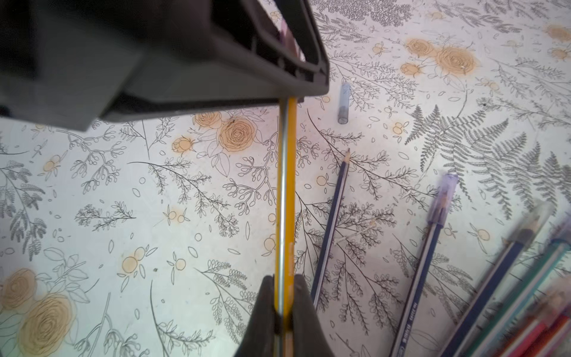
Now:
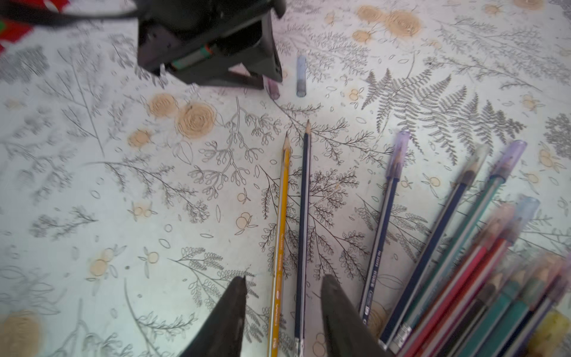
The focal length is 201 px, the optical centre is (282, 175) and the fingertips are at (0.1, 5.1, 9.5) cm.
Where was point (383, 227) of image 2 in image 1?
[422, 276]
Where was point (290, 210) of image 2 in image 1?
[320, 240]
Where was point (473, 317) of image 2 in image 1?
out of view
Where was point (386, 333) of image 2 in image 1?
out of view
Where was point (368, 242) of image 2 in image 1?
[402, 290]
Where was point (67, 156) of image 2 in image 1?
[117, 152]
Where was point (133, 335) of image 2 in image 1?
[152, 341]
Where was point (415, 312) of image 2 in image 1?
out of view
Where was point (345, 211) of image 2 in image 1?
[379, 251]
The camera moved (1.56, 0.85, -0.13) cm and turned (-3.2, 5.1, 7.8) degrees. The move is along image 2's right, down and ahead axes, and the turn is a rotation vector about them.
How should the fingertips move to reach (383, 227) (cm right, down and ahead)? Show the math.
Match in image 1: (422, 276)
Lens distortion: small
With the camera's turn undone = (422, 276) rotated by (3.2, -5.1, -7.8) degrees = (405, 240)
Shift in x = 405 - 383 = 22 px
Pixels from centre = 405 - 282 = 123 px
Depth = (focal length * move right - pixels from centre * move ahead) / shift = (201 * 1.56 - 123 * (-0.13)) / 22 = (313.56 - (-15.99)) / 22 = 329.55 / 22 = 15.0 cm
Right of the camera ≈ 7.6 cm
Down from the camera ≈ 3.6 cm
From the fingertips = (right, down, depth) - fingertips = (7.6, 3.6, 15.0) - (0.1, 5.1, 9.5) = (7.5, -1.5, 5.5) cm
Between the fingers? no
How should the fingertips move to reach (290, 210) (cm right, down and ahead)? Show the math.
Match in image 1: (320, 240)
Lens distortion: small
With the camera's turn undone = (320, 240) rotated by (3.2, -5.1, -7.8) degrees = (309, 223)
Shift in x = 309 - 290 = 19 px
Pixels from centre = 309 - 282 = 27 px
Depth = (focal length * move right - pixels from centre * move ahead) / shift = (201 * 1.56 - 27 * (-0.13)) / 19 = (313.56 - (-3.51)) / 19 = 317.07 / 19 = 16.7 cm
Right of the camera ≈ 0.7 cm
Down from the camera ≈ 2.7 cm
From the fingertips = (right, down, depth) - fingertips = (0.7, 2.7, 16.7) - (0.1, 5.1, 9.5) = (0.6, -2.4, 7.2) cm
Between the fingers? no
